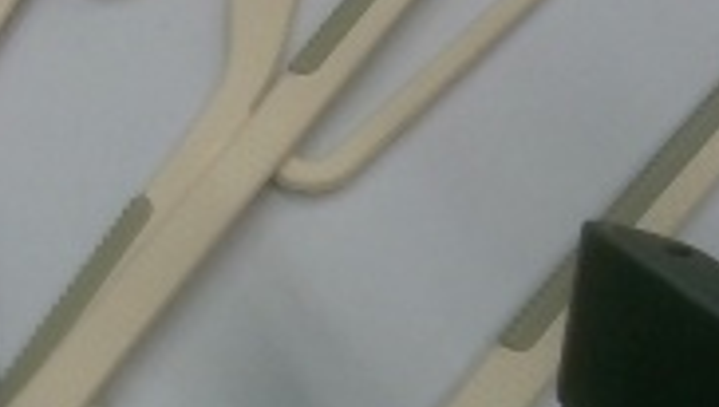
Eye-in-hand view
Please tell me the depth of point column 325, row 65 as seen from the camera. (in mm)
197 mm.
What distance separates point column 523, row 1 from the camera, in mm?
212 mm.
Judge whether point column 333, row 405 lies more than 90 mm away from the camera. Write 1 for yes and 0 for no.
1
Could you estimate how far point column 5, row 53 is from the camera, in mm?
193 mm.
